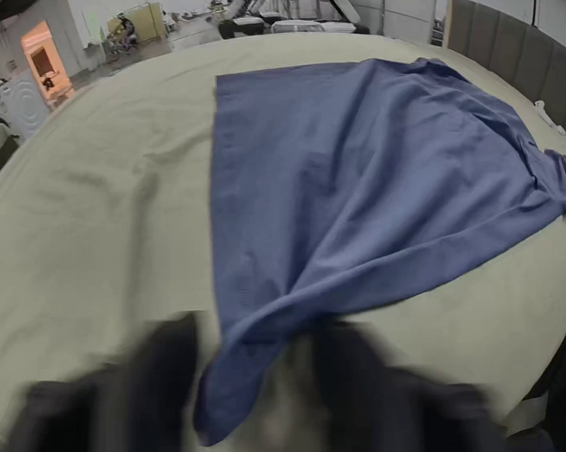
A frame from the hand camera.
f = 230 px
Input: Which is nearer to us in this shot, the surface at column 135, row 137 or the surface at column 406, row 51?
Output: The surface at column 135, row 137 is nearer.
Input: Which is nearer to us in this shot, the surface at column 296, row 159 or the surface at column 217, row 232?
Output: The surface at column 217, row 232 is nearer.
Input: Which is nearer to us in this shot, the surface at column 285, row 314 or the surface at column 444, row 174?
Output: The surface at column 285, row 314 is nearer.
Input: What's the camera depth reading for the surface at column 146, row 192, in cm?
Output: Looks like 17.8 centimetres.
